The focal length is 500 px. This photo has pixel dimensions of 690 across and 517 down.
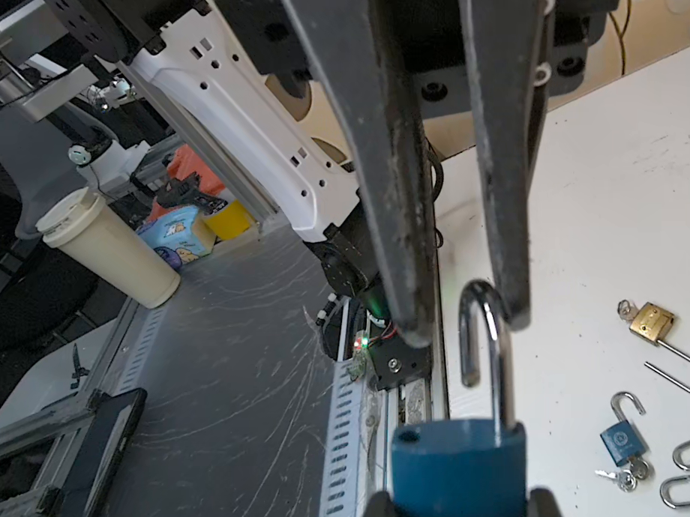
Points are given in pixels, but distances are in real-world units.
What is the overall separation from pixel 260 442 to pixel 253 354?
0.13 m

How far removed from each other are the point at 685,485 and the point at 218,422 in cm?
49.9

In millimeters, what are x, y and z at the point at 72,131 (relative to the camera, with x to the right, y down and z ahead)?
(-633, -295, 1403)

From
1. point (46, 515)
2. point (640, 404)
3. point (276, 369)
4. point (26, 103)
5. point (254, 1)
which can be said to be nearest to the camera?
point (254, 1)

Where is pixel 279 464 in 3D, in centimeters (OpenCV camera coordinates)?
(-5.8, 19.4, 55.0)

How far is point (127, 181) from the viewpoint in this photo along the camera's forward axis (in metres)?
1.40

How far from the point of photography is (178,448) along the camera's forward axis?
661 mm

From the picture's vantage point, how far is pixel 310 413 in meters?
0.57

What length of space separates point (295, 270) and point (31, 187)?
156.6 cm

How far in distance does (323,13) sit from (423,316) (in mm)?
57

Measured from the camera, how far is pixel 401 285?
9.2cm

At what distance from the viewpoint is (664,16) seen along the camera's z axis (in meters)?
0.62

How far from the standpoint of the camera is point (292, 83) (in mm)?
161

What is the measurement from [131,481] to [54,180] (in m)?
1.56

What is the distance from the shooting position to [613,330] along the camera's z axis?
41.2 cm

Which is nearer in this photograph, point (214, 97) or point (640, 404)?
point (640, 404)

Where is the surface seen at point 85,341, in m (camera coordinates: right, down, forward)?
(-0.616, 0.188, 1.462)

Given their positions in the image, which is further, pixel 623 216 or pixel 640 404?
pixel 623 216

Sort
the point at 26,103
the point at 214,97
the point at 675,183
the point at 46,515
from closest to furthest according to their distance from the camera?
1. the point at 214,97
2. the point at 675,183
3. the point at 46,515
4. the point at 26,103

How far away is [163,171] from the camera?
1369 mm

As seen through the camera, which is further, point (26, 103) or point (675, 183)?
point (26, 103)

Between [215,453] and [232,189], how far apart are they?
397 mm

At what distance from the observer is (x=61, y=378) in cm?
143.2
